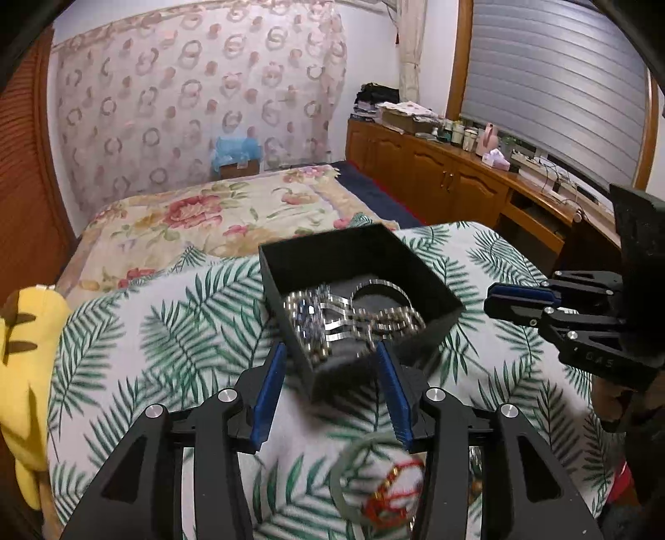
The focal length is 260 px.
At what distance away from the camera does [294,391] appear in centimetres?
17.8

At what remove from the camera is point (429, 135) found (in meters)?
1.419

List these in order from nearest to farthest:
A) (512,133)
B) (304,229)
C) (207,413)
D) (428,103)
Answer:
1. (207,413)
2. (304,229)
3. (512,133)
4. (428,103)

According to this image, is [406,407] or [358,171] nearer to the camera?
[406,407]

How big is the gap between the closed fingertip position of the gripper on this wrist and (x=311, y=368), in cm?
1.7

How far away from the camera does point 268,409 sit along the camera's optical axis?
7.9 cm

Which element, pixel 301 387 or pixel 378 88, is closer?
pixel 301 387

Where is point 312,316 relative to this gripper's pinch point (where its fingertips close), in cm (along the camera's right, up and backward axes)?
(-1.6, 0.8, -7.3)

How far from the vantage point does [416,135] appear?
1.432 meters

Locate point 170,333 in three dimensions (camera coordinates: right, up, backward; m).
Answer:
(-0.149, -0.047, -0.199)

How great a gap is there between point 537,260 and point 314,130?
74.59 inches

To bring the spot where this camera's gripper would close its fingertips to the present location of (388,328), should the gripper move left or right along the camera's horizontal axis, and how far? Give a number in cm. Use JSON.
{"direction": "right", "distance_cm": 4.7}

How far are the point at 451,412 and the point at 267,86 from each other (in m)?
2.109

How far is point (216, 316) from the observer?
0.220m

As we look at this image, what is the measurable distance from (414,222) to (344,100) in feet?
5.117

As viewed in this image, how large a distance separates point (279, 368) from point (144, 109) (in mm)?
2032

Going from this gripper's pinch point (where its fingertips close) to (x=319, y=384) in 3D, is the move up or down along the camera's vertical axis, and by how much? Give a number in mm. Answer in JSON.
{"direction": "down", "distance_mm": 26}

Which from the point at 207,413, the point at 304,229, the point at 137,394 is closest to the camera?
the point at 207,413

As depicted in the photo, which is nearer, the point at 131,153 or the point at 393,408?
the point at 393,408

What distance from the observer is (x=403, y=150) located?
5.039ft

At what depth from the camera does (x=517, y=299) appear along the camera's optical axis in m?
0.139

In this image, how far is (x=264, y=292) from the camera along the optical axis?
0.794 ft

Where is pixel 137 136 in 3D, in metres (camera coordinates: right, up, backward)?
(-1.373, 1.034, -1.187)

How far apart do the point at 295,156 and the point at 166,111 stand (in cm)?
112.8

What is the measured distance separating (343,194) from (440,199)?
676 millimetres

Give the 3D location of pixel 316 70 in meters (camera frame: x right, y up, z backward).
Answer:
(-0.121, 1.642, -1.476)

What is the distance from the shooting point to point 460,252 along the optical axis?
335 mm
